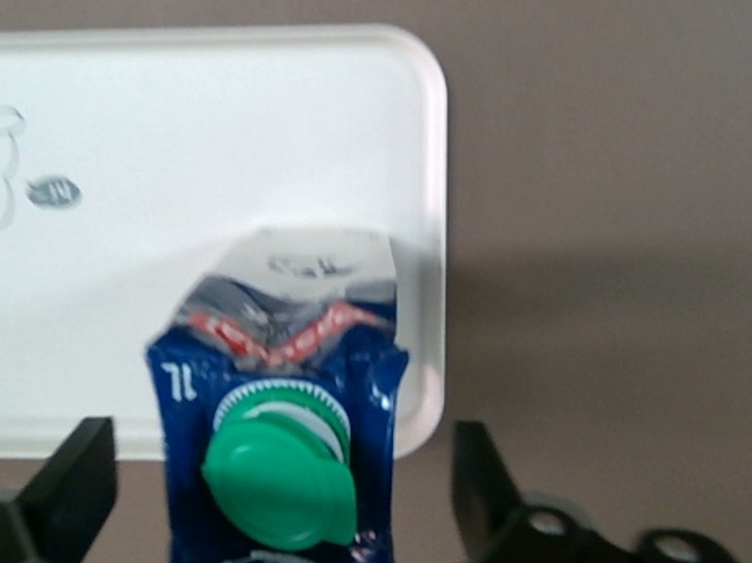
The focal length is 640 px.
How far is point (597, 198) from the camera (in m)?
0.32
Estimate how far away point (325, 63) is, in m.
0.31
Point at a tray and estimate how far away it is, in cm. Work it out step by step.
Pixel: (45, 184)
Endpoints: (139, 31), (144, 458)
Size in the image = √((144 − 139)² + (458 − 31)²) = 427 px
Physical size ≈ 22.7 cm
Distance = focal length × physical size / size in the image = 640 × 22.7 / 427 = 34.0 cm
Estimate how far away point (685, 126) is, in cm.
31.7
